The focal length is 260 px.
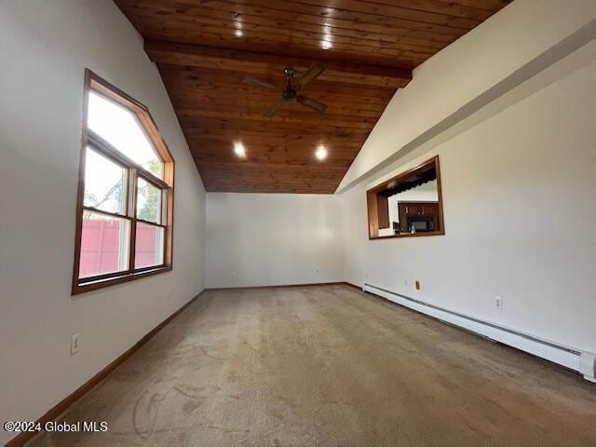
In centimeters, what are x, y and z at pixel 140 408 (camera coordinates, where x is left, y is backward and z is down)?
(94, -155, 110)

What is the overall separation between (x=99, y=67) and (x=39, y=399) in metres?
2.24

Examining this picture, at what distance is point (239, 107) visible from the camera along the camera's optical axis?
3.95 m

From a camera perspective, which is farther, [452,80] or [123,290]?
[452,80]

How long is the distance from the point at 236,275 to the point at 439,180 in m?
4.66

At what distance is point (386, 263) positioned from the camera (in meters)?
4.69

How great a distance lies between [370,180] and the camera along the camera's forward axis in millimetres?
5273

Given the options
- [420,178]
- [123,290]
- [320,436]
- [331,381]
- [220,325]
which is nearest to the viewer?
[320,436]

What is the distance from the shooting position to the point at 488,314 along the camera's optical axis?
2637 mm

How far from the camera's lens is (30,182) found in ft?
4.46

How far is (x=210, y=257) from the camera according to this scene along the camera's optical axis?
6.09m

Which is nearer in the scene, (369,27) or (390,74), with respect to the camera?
(369,27)

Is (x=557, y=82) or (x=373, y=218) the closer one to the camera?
(x=557, y=82)

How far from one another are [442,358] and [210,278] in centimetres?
504

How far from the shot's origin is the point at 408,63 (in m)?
3.38

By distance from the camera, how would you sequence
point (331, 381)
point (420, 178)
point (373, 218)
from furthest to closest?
point (373, 218), point (420, 178), point (331, 381)

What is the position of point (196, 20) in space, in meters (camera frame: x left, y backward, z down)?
(1.02, -2.62, -2.03)

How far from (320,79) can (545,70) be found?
235cm

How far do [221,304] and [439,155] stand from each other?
13.1ft

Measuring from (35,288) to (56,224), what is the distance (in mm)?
368

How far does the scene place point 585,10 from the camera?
1.69 metres

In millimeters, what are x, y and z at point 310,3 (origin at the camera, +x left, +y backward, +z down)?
(-116, -2400, -2028)

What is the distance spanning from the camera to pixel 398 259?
431 centimetres
